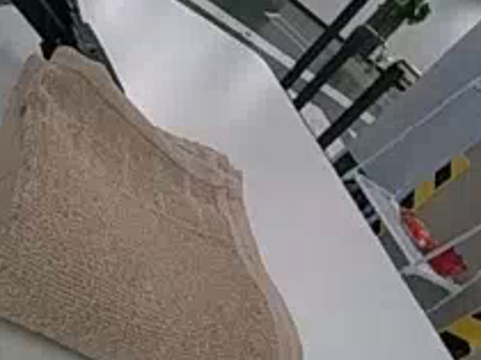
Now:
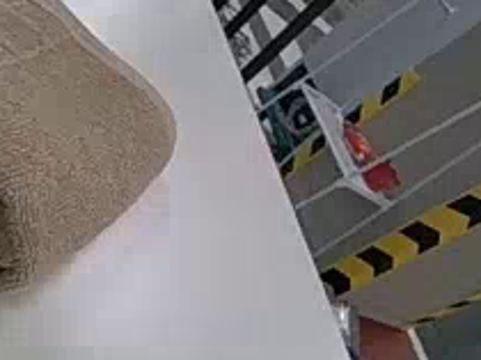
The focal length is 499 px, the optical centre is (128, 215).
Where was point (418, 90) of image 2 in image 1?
[468, 173]
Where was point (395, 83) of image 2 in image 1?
[445, 168]
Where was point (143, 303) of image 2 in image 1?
out of view
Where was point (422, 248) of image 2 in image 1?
out of view
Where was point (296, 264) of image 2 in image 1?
out of view
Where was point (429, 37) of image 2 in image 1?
[475, 125]
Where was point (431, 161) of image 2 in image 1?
out of view
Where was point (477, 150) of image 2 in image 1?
out of view
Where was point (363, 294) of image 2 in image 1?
out of view
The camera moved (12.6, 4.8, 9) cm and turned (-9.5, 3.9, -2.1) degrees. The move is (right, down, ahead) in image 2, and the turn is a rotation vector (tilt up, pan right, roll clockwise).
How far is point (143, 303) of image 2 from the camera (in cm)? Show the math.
Match in image 1: out of view, so can't triangulate
Depth ≈ 26.2 cm
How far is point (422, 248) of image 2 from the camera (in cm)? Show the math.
Match in image 1: out of view, so can't triangulate
Depth ≈ 185.6 cm
